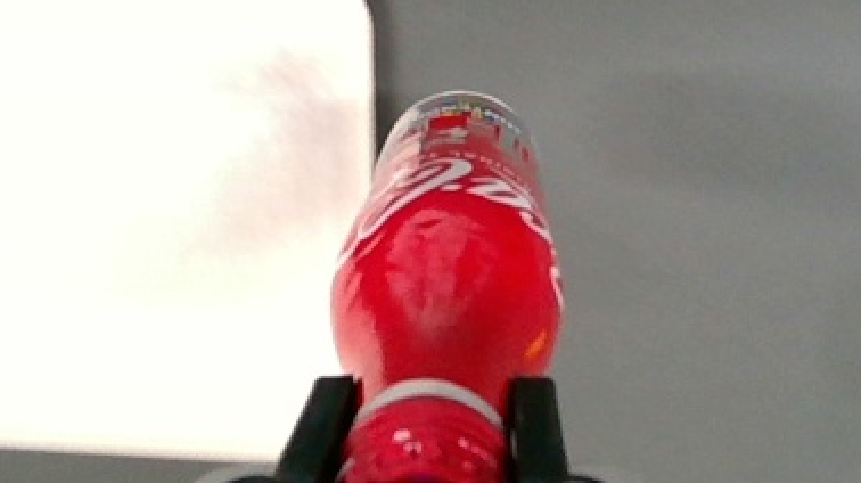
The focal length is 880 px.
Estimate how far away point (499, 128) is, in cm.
25.5
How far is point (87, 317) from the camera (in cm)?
45.7
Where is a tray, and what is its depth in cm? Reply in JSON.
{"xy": [37, 197], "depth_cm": 44.3}
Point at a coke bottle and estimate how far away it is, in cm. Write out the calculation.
Location: (447, 308)
Opposite edges: (340, 359), (550, 359)
Size in pixels = 550 - 340 = 210 px
Real size ≈ 4.0 cm
Distance from the camera = focal length * real size / size in pixels = 880 * 4.0 / 210 = 16.8 cm
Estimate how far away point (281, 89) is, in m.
0.42
